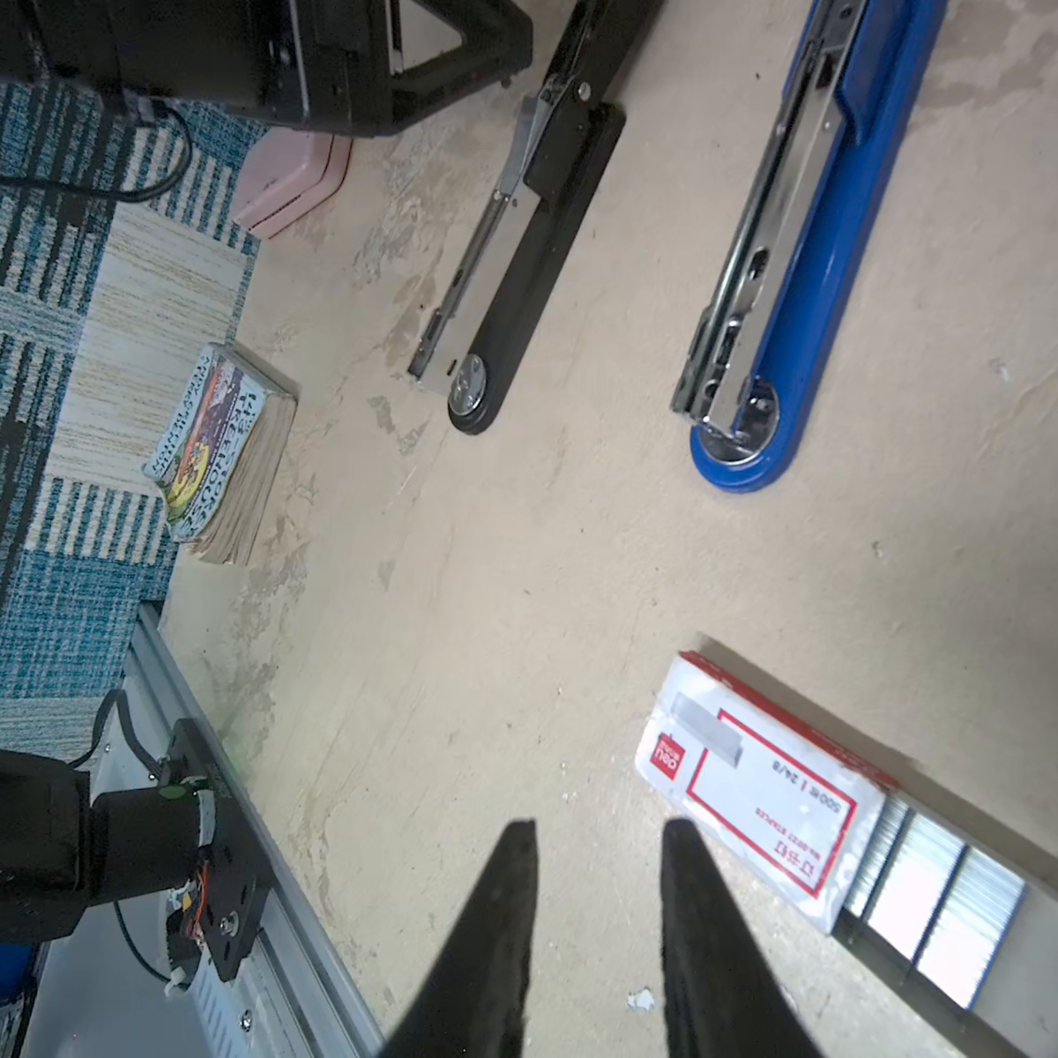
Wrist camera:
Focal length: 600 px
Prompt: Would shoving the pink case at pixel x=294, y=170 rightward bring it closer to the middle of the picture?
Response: yes

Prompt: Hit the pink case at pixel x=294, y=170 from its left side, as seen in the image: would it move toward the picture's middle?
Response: yes

